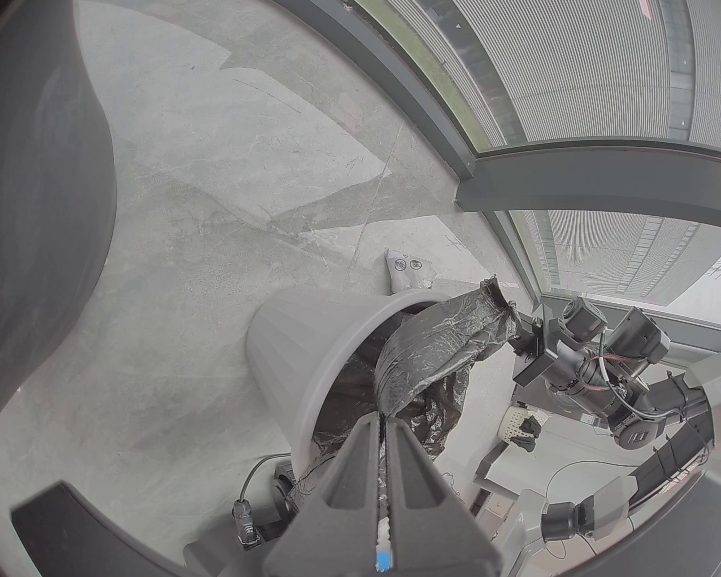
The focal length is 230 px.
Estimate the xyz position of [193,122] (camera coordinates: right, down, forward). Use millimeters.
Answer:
(-213, -209, 222)

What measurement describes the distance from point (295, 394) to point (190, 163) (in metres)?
0.30

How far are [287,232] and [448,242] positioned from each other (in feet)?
1.41

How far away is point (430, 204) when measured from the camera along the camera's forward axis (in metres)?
0.52

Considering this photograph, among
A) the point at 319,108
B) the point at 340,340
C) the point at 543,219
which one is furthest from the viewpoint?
the point at 543,219

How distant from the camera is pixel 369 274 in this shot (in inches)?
17.44

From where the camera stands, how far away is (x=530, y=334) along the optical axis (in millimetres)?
199

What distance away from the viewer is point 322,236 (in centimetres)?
37.0

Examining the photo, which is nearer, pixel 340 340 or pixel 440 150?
pixel 340 340

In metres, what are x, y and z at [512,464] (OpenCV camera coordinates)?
(1.185, 1.393, 1.323)

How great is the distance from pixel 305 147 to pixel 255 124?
0.08 meters

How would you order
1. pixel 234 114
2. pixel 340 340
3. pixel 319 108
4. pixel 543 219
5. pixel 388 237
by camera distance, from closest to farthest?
pixel 340 340
pixel 234 114
pixel 319 108
pixel 388 237
pixel 543 219

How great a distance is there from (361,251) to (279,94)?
0.951 ft

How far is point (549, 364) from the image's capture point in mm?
163

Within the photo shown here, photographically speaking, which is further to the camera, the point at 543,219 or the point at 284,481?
the point at 543,219

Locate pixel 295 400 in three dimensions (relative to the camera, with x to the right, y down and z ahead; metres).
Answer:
(-0.041, 0.069, 0.133)

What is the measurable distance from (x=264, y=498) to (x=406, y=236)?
0.62m

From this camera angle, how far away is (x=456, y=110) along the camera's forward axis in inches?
17.45

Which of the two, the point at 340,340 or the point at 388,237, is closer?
the point at 340,340

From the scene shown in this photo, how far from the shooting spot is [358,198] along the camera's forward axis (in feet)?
1.31

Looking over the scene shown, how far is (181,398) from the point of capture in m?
0.26

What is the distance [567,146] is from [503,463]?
209.0cm

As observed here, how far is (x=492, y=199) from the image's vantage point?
0.51 meters
